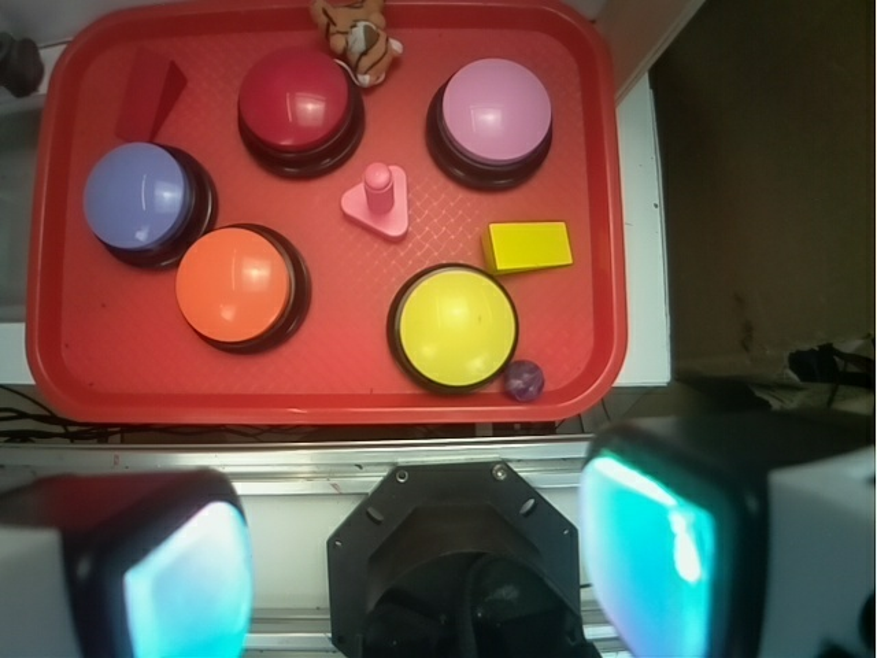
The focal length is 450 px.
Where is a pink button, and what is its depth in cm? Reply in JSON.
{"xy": [495, 117], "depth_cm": 27.9}
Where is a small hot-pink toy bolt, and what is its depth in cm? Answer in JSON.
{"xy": [378, 200], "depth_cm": 26.9}
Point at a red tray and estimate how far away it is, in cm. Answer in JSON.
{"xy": [82, 369], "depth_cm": 29.6}
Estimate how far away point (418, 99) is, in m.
0.314
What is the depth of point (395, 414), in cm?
29.1
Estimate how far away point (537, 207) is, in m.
0.312
